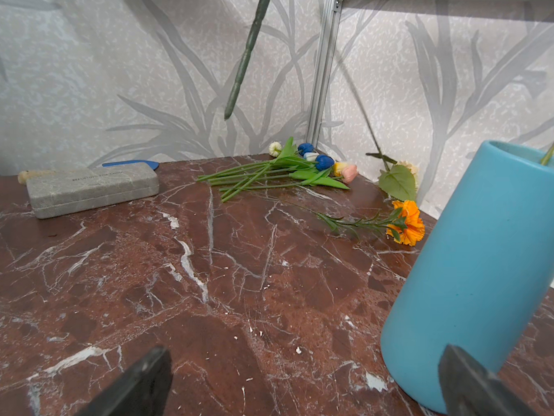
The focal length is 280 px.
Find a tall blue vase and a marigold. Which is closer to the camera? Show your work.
Tall blue vase: pixel (519, 207), depth ≈ 17.6 cm
Marigold: pixel (412, 234), depth ≈ 47.1 cm
Depths: 17.6 < 47.1
Closer: tall blue vase
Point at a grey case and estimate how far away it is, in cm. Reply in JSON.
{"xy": [70, 191], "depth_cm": 39.6}
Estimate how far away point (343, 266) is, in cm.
40.6
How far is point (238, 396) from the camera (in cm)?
23.9
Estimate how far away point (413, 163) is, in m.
0.654
